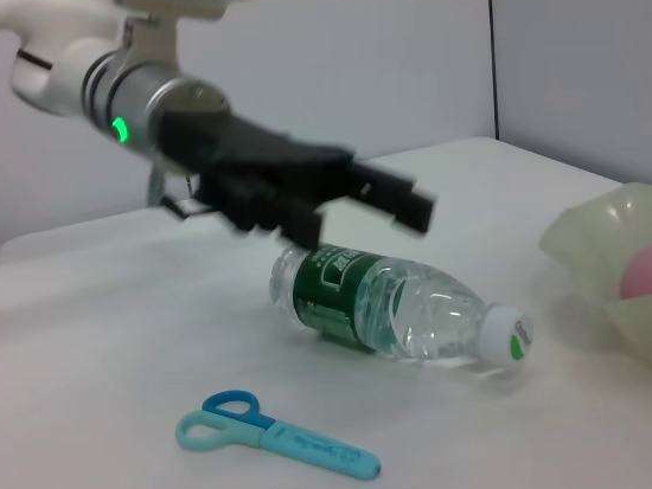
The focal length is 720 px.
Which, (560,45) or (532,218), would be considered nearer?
(532,218)

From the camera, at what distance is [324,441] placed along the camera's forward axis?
37.2 cm

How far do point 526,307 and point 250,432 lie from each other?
21.3 centimetres

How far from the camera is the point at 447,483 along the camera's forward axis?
0.344 meters

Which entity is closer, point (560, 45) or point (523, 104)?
point (560, 45)

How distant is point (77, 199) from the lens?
2.709 ft

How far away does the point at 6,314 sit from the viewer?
1.963 feet

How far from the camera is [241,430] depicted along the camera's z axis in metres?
0.392

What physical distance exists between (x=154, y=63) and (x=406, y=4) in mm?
513

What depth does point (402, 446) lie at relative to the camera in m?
0.373

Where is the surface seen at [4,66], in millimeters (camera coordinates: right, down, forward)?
(-338, -187, 757)

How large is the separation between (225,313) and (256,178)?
0.229 metres

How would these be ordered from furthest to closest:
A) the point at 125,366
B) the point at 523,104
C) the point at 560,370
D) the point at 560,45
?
1. the point at 523,104
2. the point at 560,45
3. the point at 125,366
4. the point at 560,370

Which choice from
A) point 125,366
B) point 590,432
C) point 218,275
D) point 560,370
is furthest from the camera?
point 218,275

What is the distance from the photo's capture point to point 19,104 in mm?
774

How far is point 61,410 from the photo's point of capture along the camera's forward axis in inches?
17.74

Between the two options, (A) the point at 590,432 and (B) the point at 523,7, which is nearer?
(A) the point at 590,432

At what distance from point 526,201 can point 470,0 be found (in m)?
0.314

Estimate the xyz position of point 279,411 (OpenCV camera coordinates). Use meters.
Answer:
(-0.027, 0.097, 0.417)

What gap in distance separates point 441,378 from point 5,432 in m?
0.263

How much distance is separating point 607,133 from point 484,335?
0.413 meters

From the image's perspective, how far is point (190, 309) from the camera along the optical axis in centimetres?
55.9

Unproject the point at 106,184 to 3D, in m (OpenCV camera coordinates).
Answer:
(-0.253, -0.070, 0.828)
